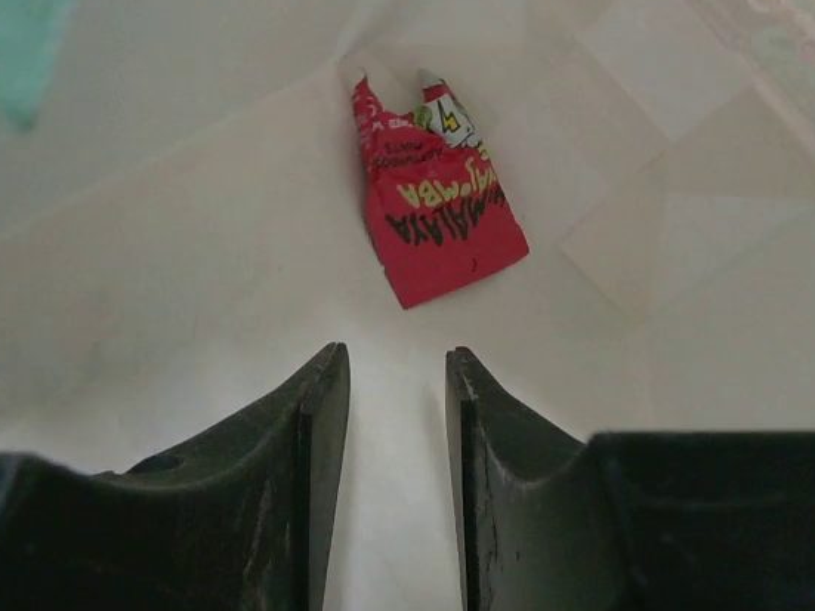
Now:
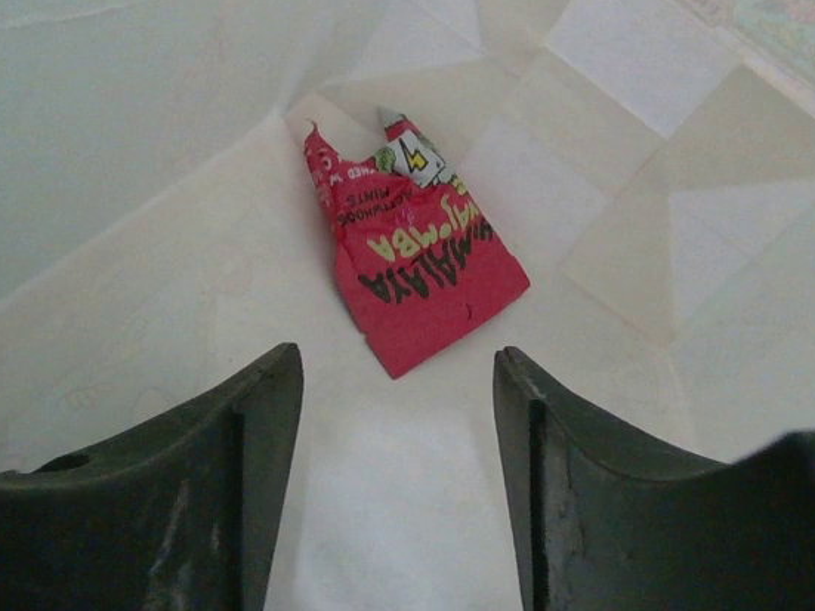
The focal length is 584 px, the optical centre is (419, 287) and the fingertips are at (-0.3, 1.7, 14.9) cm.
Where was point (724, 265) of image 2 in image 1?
[702, 264]
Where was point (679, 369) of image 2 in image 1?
[648, 347]
